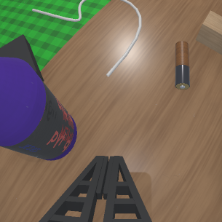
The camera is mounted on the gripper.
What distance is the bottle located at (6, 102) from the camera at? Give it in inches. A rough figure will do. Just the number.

4

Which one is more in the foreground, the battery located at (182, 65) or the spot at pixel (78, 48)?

battery located at (182, 65)

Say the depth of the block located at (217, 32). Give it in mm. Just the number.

230

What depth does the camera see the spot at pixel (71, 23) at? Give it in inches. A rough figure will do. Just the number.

12

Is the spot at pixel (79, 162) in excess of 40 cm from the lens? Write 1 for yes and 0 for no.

0

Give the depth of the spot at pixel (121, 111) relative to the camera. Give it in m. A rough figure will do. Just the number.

0.24

